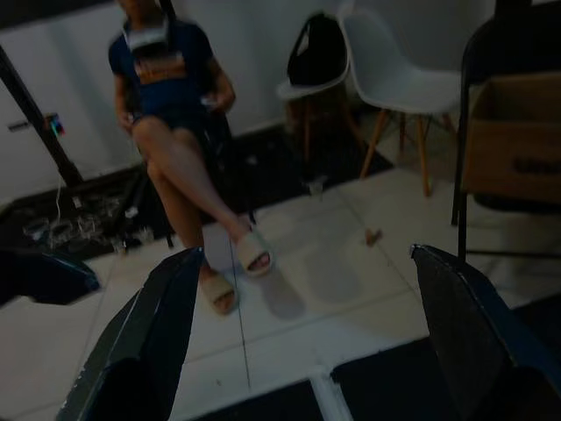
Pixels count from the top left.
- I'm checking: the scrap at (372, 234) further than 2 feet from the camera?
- yes
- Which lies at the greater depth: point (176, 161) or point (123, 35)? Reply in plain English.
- Probably point (123, 35).
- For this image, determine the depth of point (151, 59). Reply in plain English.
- Close to 4.2 feet.
